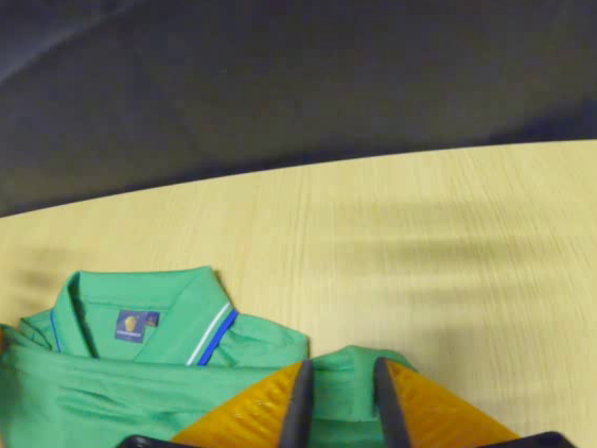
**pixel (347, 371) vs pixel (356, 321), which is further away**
pixel (356, 321)

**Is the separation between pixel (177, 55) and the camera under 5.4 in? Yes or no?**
no

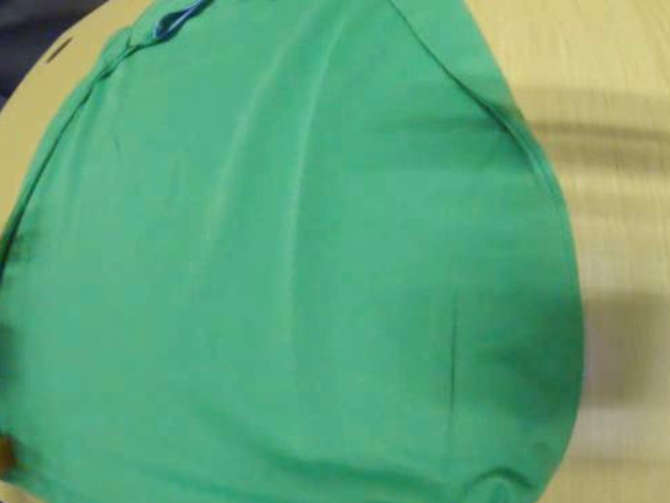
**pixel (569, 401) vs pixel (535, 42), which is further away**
pixel (535, 42)

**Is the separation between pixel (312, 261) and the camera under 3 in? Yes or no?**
no

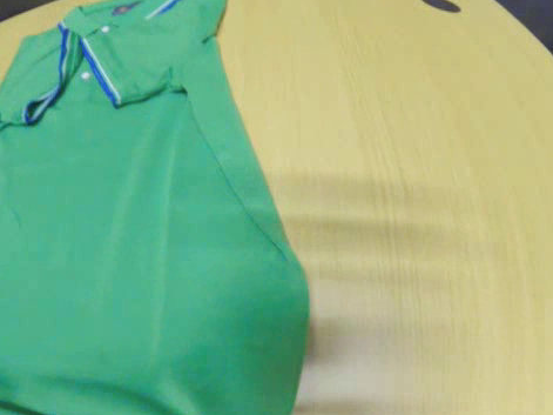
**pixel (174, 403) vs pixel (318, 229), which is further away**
pixel (318, 229)

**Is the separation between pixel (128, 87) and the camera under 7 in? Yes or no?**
no

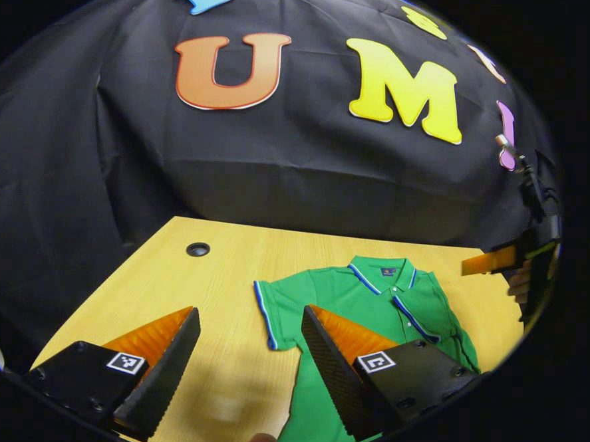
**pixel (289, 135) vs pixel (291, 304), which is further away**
pixel (289, 135)

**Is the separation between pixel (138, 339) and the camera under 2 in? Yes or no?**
no

